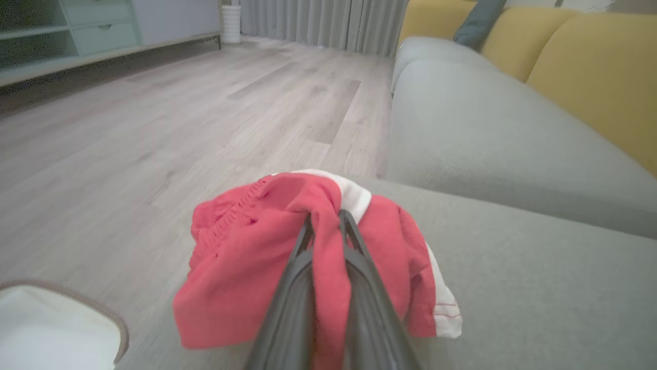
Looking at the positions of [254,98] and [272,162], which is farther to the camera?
[254,98]

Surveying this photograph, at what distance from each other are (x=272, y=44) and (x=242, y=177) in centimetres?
279.4

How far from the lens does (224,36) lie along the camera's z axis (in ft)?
8.884

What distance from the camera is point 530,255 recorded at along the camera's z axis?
24.8 centimetres

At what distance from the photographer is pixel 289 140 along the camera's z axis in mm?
1165

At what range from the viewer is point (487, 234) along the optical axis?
0.889 ft

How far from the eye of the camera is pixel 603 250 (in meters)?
0.266

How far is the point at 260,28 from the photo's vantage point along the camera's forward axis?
326.2 cm

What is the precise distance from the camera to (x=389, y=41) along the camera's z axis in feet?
10.144

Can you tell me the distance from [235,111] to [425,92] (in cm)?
100.0

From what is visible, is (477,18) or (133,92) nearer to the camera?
(133,92)

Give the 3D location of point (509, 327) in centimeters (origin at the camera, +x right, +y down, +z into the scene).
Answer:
(13.8, 10.0, 18.5)

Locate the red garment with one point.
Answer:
[246, 257]

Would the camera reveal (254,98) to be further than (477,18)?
No

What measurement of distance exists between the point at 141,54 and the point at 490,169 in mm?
2795

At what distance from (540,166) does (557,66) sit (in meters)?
0.937

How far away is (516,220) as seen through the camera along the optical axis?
0.987 ft

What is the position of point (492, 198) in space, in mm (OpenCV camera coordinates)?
(302, 4, 454)
